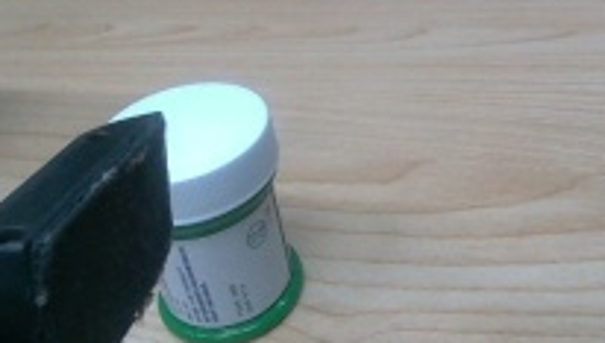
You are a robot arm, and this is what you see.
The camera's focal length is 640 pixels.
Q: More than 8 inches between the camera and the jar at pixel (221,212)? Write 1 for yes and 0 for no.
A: 0
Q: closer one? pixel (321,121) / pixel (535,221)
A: pixel (535,221)
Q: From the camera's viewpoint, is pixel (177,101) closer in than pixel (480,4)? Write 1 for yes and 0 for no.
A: 1
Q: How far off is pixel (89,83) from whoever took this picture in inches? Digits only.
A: 11.6
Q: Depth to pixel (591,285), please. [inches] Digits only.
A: 6.4
